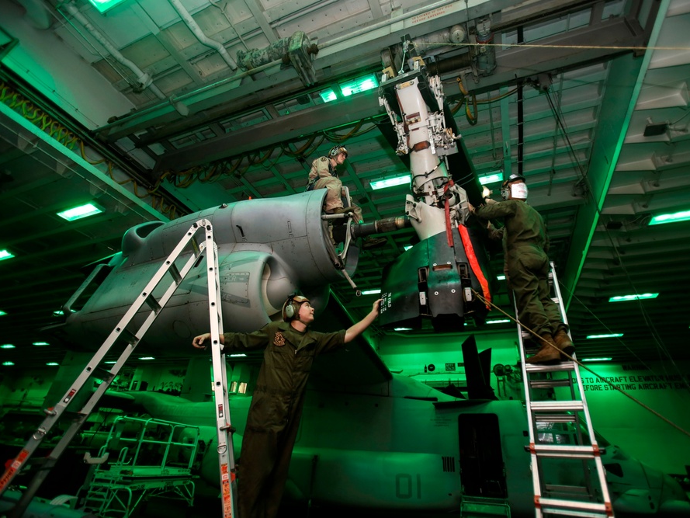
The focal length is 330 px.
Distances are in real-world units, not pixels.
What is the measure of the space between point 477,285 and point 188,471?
7719 millimetres

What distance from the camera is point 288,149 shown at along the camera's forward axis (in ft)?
23.6

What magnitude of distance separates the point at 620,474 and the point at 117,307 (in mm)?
9780

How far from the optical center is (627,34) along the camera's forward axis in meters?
4.51

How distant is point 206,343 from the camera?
3290 mm

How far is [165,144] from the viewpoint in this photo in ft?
24.9

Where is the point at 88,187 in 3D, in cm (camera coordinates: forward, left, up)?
(609, 465, 130)

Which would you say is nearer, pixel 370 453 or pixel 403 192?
pixel 370 453

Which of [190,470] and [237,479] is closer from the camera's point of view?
[237,479]

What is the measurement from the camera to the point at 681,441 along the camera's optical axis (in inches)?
512

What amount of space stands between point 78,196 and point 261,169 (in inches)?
146

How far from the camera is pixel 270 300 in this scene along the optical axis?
4.11 meters

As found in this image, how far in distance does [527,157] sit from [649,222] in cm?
264

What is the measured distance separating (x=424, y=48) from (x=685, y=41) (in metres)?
3.17

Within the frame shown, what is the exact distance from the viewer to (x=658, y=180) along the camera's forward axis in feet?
17.8

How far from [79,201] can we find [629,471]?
1220 cm

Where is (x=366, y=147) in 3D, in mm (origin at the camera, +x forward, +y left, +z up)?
(7315, -502, 2519)

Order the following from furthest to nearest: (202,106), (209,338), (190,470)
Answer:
(190,470), (202,106), (209,338)

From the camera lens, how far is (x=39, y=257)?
854 centimetres

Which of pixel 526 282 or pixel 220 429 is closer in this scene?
pixel 220 429

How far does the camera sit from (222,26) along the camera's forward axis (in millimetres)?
5369

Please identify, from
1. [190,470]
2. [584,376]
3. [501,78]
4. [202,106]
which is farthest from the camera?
[584,376]

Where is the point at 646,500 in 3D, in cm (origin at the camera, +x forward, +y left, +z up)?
(599, -576, -460)
